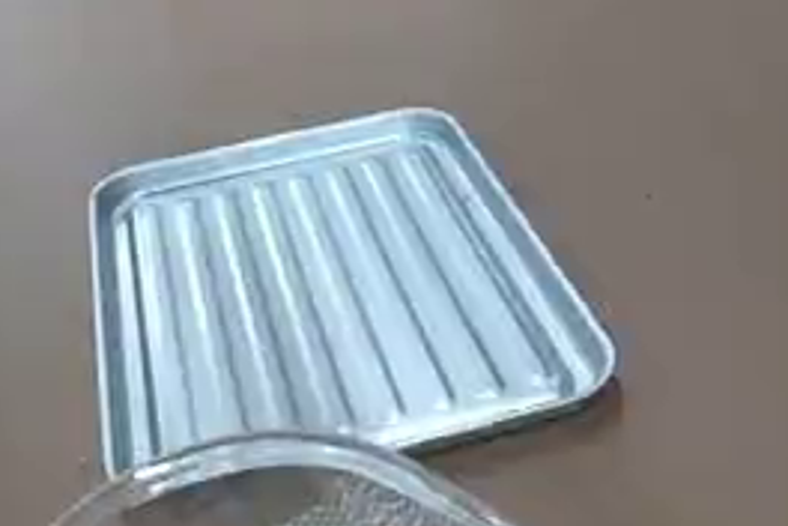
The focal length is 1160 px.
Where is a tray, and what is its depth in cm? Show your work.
Pixel: (344, 279)
Opposite edges: (97, 304), (559, 269)
Span in pixels = √((559 − 97)² + (304 − 269)²) = 463 px
Actual span ≈ 20.5 cm
Distance from the camera = focal length × actual span / span in pixels = 1160 × 20.5 / 463 = 51.4 cm
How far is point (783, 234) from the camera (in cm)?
51.7
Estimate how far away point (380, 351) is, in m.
0.471
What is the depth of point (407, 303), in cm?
49.8
